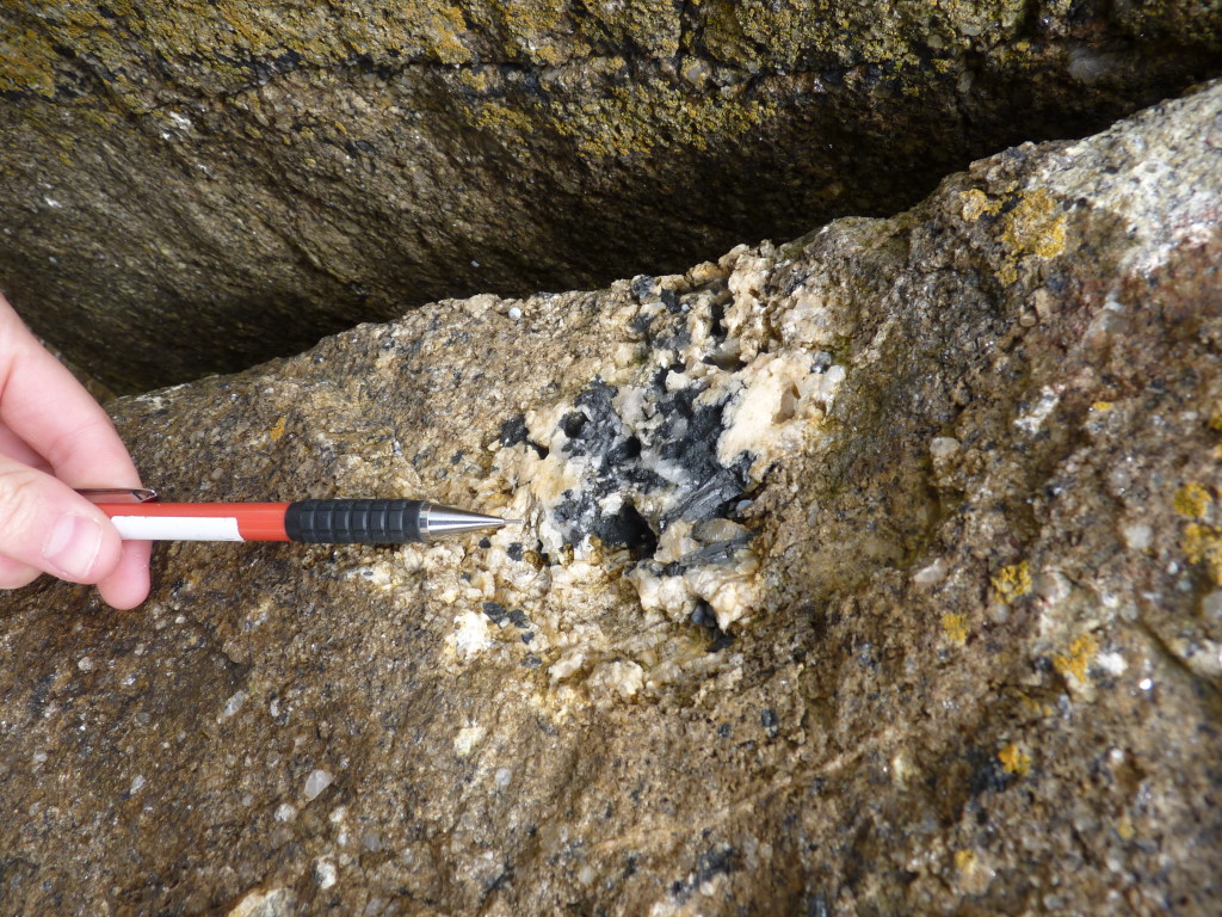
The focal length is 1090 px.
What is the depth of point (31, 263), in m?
0.415
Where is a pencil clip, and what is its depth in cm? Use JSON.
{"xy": [117, 494], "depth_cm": 30.1}
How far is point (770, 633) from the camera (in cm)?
22.9
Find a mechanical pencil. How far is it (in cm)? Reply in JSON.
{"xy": [284, 521], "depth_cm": 26.3}
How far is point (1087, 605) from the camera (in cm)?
19.4
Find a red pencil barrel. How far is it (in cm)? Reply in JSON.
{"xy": [242, 512], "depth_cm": 26.7}
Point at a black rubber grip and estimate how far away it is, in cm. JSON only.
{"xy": [355, 521], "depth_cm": 25.7}
